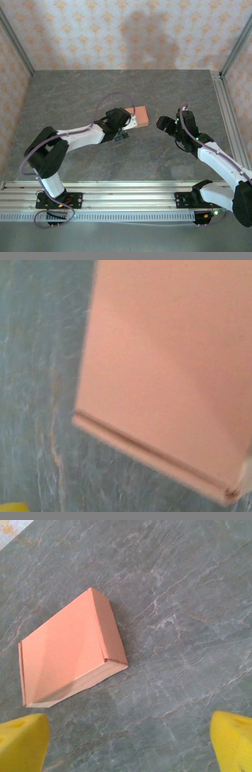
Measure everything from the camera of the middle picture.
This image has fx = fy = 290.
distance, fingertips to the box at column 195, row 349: 59 mm
